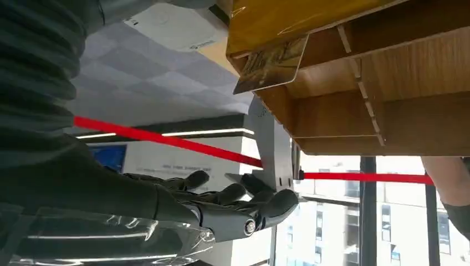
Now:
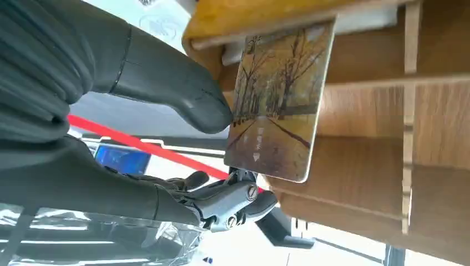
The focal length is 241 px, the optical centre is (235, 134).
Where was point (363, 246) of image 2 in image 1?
[341, 195]
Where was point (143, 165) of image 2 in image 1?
[120, 160]
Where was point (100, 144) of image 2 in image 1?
hidden
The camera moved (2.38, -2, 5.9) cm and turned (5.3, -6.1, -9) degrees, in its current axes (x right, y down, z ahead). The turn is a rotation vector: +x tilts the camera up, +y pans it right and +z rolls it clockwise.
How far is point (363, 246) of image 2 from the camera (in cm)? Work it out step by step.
Same point in image 1: (341, 195)
Lens distortion: small
Corrected for the turn = (341, 195) rotated by (-5.3, 6.1, 9) degrees = (363, 243)
Shift in y = 243 − 246 = -3 px, too small to triangulate
Depth ≈ 294.8 cm
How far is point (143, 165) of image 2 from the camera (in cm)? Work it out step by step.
Same point in image 1: (120, 160)
Lens distortion: small
Corrected for the turn = (120, 160) rotated by (-5.3, 6.1, 9) degrees = (145, 165)
Shift in x = 145 − 143 = 2 px, too small to triangulate
Depth ≈ 546.3 cm
